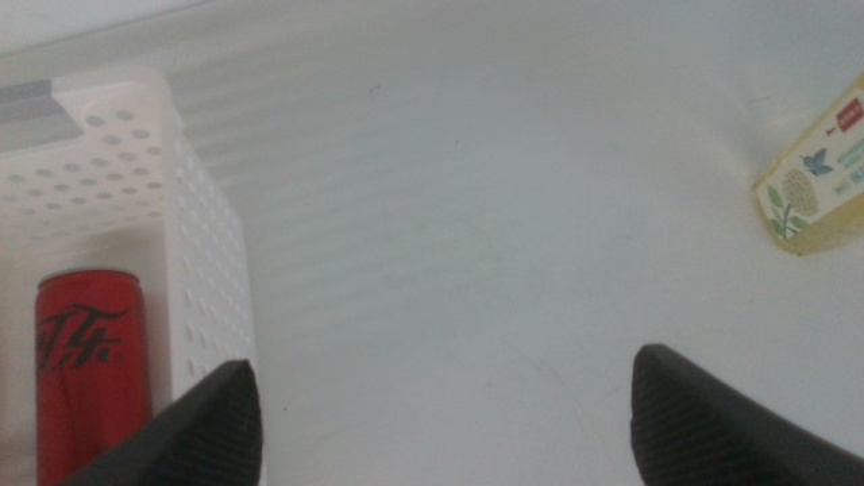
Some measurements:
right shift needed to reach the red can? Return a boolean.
false

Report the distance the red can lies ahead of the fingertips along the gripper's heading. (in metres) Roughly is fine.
0.17

